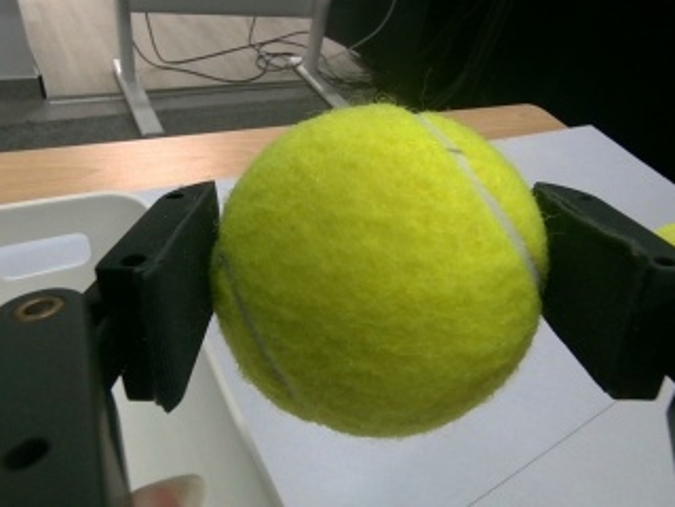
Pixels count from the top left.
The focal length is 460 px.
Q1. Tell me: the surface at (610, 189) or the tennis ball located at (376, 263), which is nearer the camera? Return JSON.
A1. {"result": "tennis ball located at (376, 263)"}

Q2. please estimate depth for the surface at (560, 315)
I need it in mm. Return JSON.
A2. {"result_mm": 96}

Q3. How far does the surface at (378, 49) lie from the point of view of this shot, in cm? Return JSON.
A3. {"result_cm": 206.1}

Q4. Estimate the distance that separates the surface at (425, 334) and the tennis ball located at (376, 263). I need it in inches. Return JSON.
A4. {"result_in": 0.6}

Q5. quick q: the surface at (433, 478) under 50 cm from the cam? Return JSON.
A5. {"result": true}

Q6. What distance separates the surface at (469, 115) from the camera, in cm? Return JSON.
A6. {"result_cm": 65.8}

